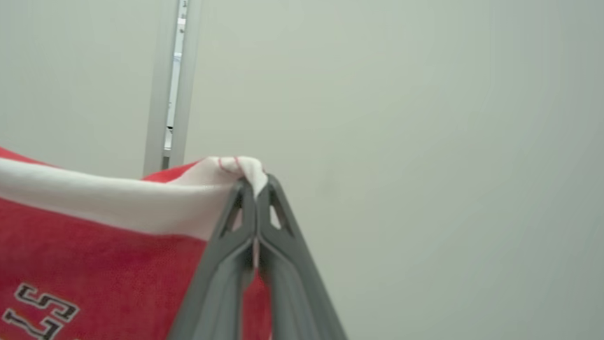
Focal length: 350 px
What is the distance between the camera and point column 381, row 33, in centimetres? 73.7 centimetres
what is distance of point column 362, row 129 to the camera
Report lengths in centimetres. 74.7 centimetres
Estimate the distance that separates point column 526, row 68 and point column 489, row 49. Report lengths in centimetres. 9.1 centimetres
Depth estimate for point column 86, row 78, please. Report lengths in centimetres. 65.3 centimetres
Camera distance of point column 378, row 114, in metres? 0.749 metres
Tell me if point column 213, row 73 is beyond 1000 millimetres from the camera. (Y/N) N
